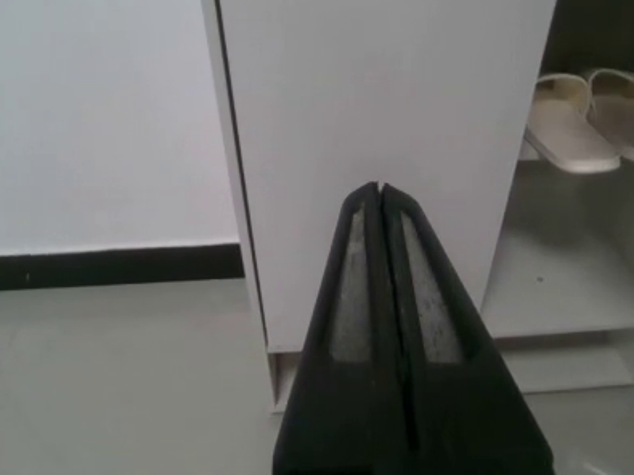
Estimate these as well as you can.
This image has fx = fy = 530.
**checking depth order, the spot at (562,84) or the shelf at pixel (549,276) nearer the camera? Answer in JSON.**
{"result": "spot at (562,84)"}

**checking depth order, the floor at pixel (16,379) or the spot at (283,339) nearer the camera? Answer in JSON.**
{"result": "spot at (283,339)"}

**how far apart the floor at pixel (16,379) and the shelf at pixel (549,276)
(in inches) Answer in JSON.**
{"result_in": 27.1}

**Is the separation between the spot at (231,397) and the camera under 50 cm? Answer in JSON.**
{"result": false}

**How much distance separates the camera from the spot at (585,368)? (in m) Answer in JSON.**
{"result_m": 0.665}

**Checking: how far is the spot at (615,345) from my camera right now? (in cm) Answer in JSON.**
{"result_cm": 67.3}

